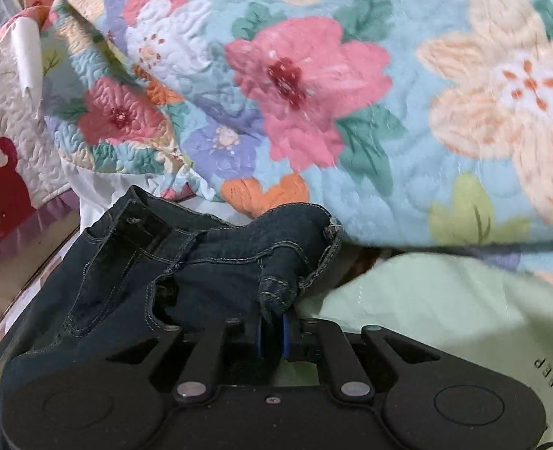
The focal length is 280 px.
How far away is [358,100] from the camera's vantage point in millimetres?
166

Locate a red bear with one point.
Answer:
[0, 189]

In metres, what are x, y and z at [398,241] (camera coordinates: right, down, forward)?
(0.078, 0.009, 0.167)

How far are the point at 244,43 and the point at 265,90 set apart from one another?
5.4cm

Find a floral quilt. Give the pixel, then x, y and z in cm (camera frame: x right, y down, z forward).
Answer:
[313,100], at (2.8, -9.4, 19.3)

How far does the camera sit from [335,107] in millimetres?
179

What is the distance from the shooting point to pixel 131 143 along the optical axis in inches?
16.99

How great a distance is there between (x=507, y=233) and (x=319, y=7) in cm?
23.0

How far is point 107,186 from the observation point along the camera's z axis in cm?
44.6

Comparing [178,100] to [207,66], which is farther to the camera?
[178,100]

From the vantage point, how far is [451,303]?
12.3cm

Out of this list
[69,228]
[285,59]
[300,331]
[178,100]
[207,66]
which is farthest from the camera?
[69,228]

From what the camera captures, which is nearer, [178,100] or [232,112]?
[232,112]

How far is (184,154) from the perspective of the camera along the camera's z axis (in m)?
0.368

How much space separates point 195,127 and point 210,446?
1.287 feet

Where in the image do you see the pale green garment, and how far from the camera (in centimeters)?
(444, 308), 12.3 centimeters

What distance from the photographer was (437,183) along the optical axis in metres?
0.135

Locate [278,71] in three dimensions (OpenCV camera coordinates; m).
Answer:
(0.002, -0.130, 0.210)

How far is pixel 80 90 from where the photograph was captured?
376 millimetres

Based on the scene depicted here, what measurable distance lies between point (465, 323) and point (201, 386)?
0.424 ft
